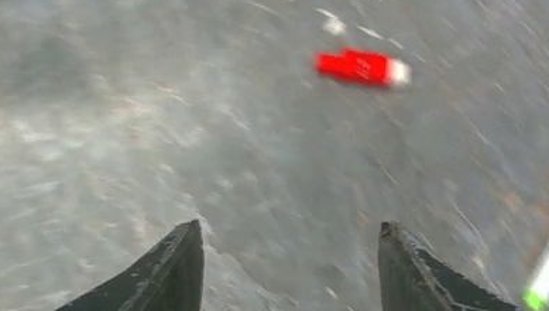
Estimate the distance from the camera to the spot at pixel 52,222. [inches]
Roughly 10.5 in.
Estimate the distance from the camera to the spot at pixel 521,215. [inches]
Roughly 10.9 in.
Estimate the distance from the camera to the spot at pixel 374,21. [inches]
Roughly 11.4 in.
Estimate the distance from the camera to the spot at pixel 92,147. [inches]
Roughly 10.8 in.
Estimate the distance from the camera to the spot at pixel 522,300. [inches]
Roughly 10.6 in.
Estimate the distance from the camera to the spot at pixel 446,68. [inches]
Roughly 11.3 in.
